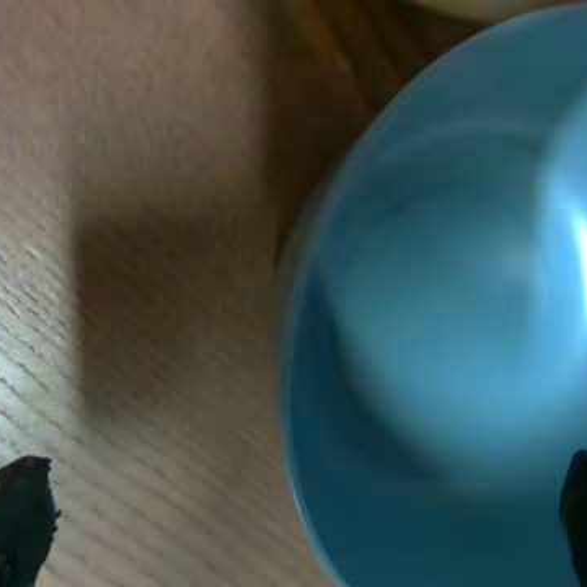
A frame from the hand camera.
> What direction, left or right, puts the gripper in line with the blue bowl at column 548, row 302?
Right.
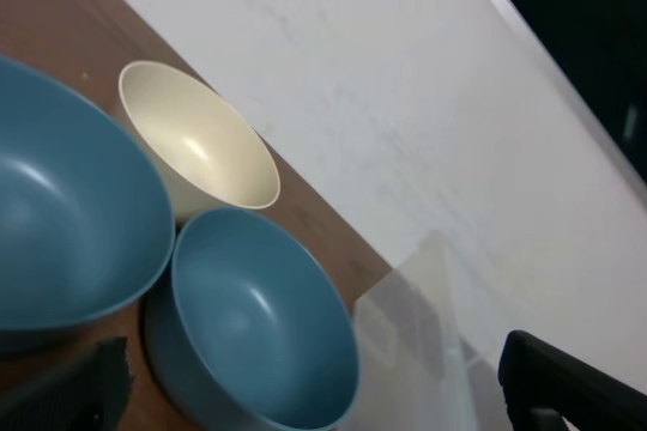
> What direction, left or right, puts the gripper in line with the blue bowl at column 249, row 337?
Left.
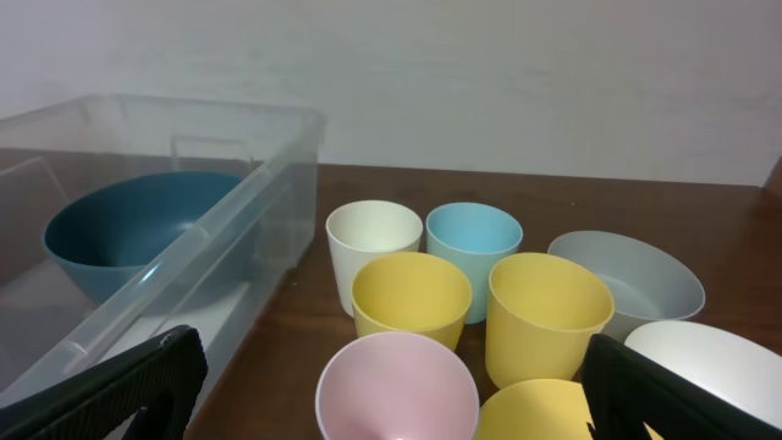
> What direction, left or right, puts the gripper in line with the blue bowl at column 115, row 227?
Left.
